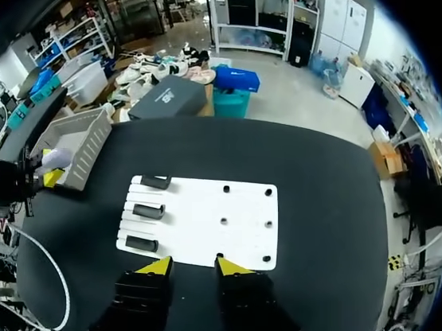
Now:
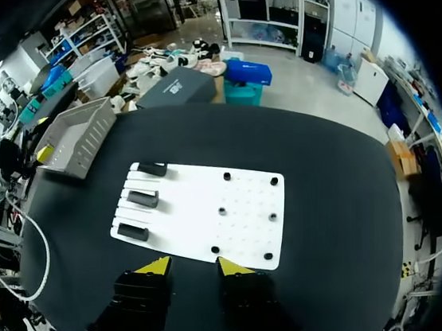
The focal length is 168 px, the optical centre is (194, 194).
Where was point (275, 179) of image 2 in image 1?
[269, 190]
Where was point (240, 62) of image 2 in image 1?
[229, 69]
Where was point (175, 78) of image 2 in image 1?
[167, 87]
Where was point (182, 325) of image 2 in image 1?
[192, 326]
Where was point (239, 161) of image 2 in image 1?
[235, 174]
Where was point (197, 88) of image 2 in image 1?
[189, 98]
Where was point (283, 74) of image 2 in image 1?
[270, 79]
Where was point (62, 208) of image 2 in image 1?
[60, 220]
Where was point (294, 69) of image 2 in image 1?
[280, 74]
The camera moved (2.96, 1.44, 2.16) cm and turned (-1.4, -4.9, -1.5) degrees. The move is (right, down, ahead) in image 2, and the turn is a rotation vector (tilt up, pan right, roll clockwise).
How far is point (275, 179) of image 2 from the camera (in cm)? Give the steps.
Match in image 1: (269, 190)
Lens distortion: too large to triangulate
Estimated depth ≈ 25.4 cm
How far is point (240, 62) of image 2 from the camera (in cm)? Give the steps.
Match in image 1: (229, 69)
Lens distortion: too large to triangulate
Estimated depth ≈ 96.7 cm
